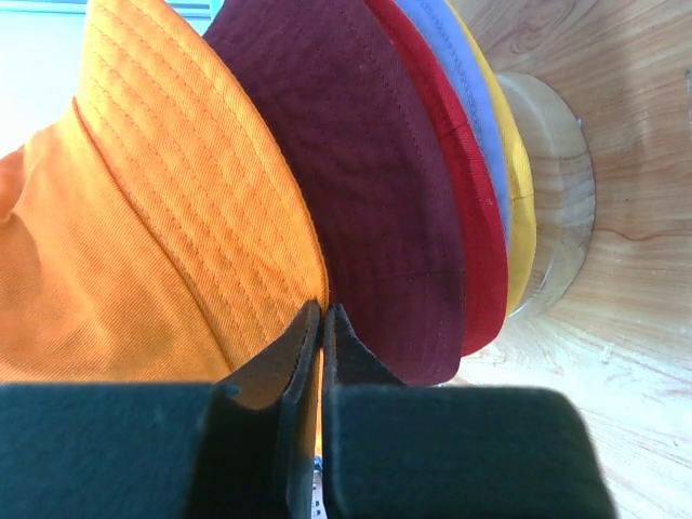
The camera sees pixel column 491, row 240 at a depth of 15.6 cm.
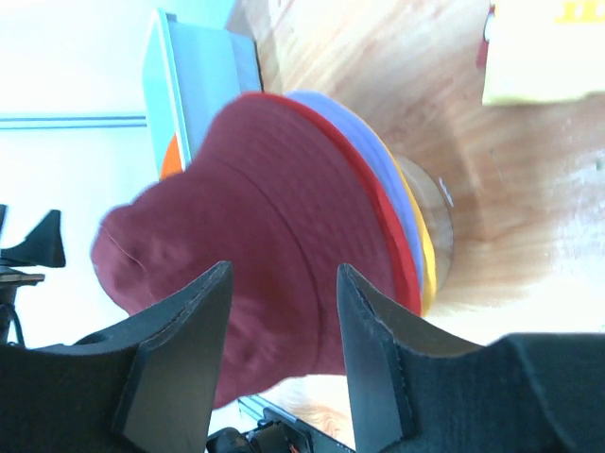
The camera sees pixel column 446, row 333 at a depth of 7.9 cm.
